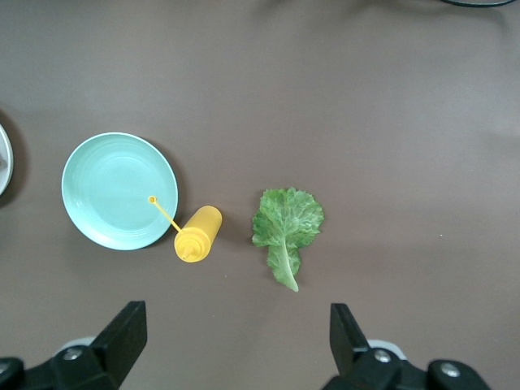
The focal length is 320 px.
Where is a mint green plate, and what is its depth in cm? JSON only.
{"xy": [112, 172], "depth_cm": 53.3}
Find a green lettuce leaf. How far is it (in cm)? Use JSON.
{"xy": [288, 219], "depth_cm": 52.3}
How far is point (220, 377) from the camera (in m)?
0.60
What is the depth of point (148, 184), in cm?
53.3
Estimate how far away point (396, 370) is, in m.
0.10
